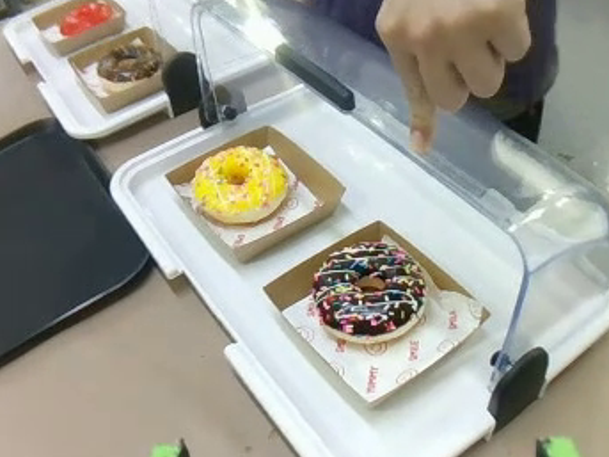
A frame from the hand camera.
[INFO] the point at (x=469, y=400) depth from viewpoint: 470 mm
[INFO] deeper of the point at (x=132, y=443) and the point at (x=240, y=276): the point at (x=240, y=276)
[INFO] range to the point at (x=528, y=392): 444 mm
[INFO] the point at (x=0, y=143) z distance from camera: 771 mm
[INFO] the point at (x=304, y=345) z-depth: 524 mm
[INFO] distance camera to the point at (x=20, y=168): 739 mm
